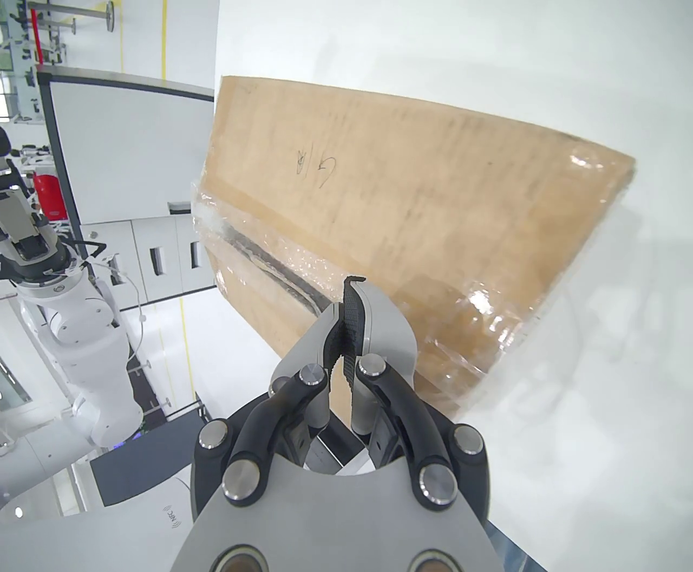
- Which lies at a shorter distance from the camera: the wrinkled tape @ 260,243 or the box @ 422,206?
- the box
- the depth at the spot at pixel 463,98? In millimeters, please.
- 248 millimeters
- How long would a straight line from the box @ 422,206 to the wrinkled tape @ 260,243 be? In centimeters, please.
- 14.1 centimeters
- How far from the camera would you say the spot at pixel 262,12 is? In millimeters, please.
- 401 millimeters
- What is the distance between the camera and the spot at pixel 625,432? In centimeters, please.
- 22.9 centimeters
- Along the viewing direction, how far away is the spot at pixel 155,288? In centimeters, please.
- 90.6 centimeters
